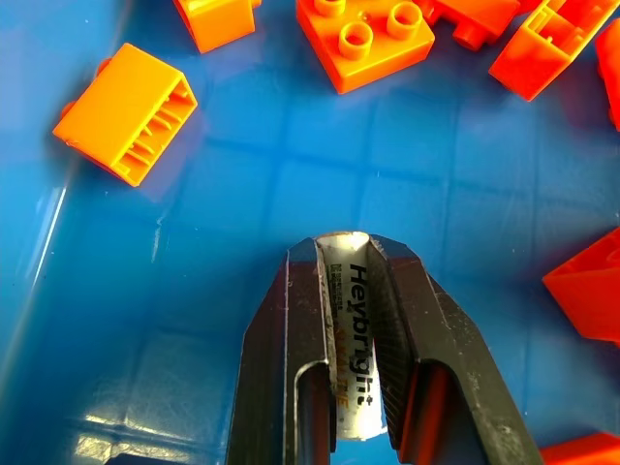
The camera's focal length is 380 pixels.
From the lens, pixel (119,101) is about 99 mm away.
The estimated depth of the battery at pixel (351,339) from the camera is 89 mm.
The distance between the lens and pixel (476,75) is 127 mm.
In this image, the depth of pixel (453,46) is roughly 128 mm.
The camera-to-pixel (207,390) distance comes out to 100 mm.
